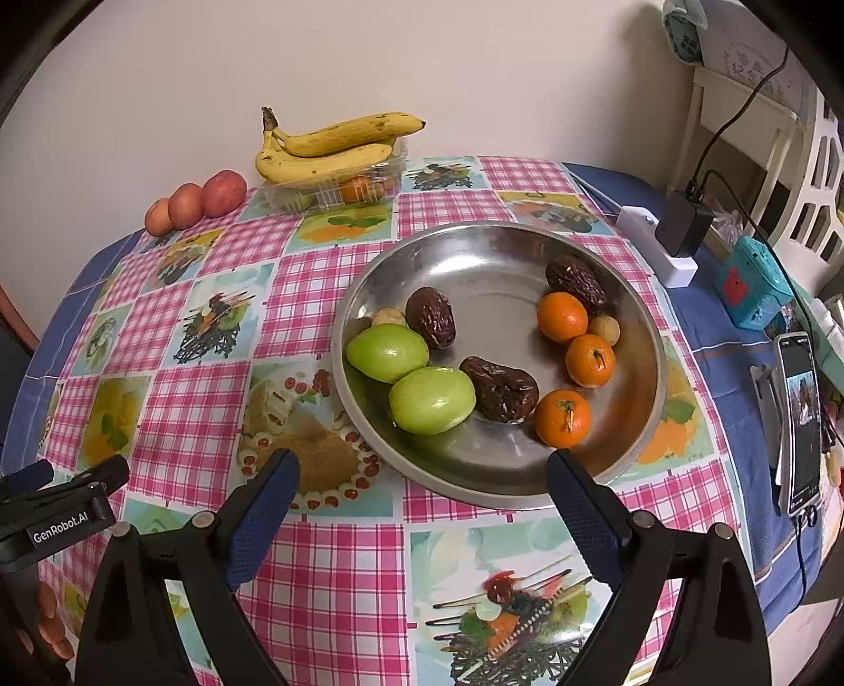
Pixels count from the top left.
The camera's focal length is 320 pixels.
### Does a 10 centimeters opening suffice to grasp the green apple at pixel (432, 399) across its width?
yes

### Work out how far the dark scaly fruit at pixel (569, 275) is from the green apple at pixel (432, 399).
15.1 centimeters

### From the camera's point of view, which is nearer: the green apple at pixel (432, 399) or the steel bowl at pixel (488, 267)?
the green apple

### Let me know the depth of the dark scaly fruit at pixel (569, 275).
22.9 centimeters

